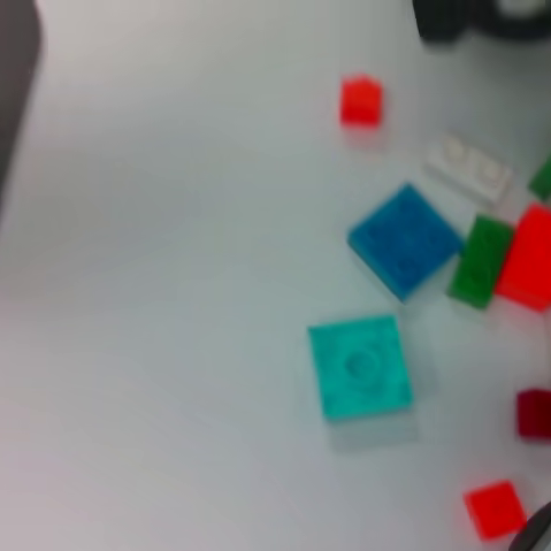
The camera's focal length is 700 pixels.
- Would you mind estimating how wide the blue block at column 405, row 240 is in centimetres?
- ~3.0 cm
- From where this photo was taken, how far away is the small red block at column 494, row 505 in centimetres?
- ~21.4 cm
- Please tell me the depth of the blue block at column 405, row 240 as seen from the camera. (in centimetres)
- ~23.8 cm
